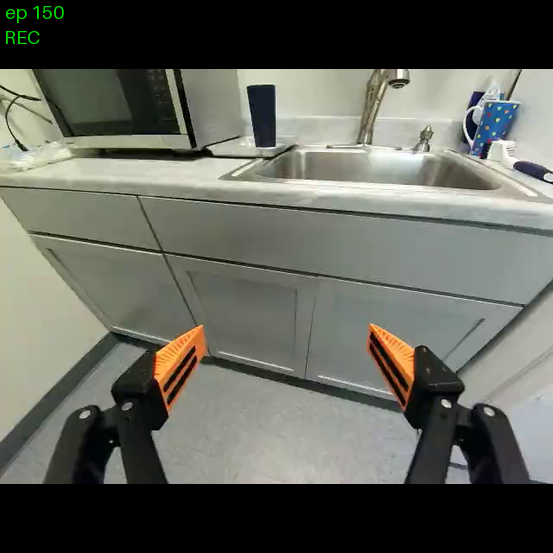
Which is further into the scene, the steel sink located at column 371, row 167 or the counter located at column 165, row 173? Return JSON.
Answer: {"value": "steel sink"}
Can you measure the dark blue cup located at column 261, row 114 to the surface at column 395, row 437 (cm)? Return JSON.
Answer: {"value_cm": 126.1}
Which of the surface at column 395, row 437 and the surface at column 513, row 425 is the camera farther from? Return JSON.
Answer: {"value": "surface at column 395, row 437"}
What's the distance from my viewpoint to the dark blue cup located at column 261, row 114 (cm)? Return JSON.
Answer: {"value_cm": 64.0}
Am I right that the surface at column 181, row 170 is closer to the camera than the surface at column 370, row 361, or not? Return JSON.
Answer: {"value": true}
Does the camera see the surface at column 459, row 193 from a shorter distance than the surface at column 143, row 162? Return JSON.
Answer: {"value": true}
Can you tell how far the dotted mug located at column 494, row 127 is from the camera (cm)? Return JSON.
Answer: {"value_cm": 57.2}
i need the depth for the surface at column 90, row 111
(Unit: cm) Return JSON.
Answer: {"value_cm": 60.7}
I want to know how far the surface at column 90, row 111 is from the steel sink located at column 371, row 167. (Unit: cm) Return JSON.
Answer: {"value_cm": 92.7}
